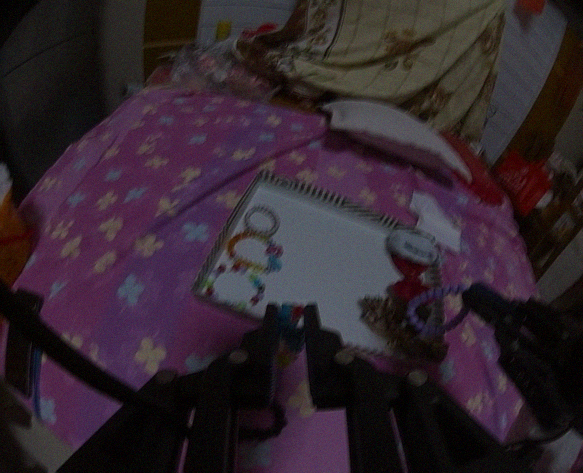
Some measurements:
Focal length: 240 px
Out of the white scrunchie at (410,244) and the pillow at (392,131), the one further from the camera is the pillow.
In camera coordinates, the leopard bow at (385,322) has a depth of 27.4 centimetres.
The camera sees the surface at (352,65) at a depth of 73.7 centimetres.
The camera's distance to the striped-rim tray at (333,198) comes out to 38.4 centimetres.
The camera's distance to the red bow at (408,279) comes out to 33.1 centimetres.
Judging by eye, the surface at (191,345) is 23.3 centimetres from the camera.
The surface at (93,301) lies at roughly 22.3 centimetres from the camera.
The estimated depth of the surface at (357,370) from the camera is 6.5 centimetres.
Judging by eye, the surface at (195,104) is 57.3 centimetres from the camera.
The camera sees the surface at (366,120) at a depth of 48.1 centimetres.
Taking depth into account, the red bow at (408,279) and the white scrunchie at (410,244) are 5.5 centimetres apart.
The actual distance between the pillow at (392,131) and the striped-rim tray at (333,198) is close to 27.0 centimetres.
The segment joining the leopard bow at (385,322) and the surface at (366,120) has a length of 43.5 centimetres.
